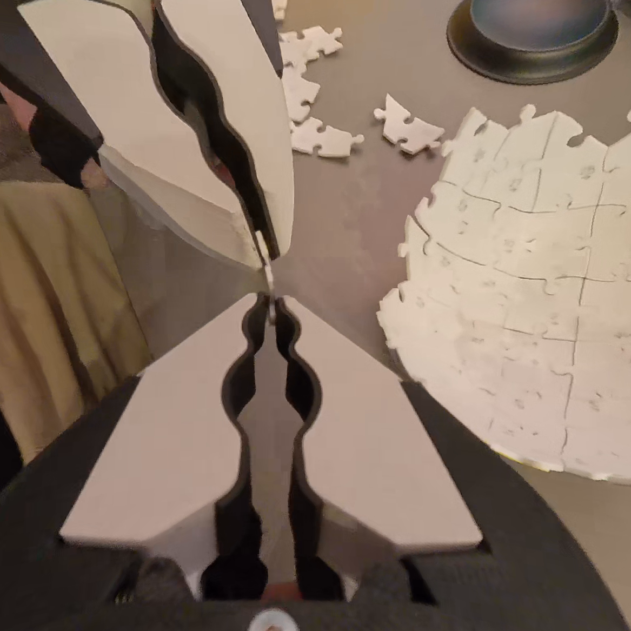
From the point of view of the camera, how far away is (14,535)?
57 millimetres

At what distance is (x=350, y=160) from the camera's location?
25.3cm

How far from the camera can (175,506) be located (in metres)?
0.06

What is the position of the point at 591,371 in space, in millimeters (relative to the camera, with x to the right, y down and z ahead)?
(108, 24, 187)

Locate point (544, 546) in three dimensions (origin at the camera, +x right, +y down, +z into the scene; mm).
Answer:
(33, 34, 66)

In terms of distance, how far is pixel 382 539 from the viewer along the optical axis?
0.06 metres

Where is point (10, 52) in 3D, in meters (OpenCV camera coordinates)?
(-0.081, -0.068, 0.110)

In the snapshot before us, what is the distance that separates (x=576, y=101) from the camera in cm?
26.0

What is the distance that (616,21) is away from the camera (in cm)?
27.7

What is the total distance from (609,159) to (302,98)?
0.542 feet

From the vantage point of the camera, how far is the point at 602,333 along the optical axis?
0.19m

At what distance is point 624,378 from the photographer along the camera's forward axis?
0.587ft

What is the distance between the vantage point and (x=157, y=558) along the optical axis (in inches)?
2.24
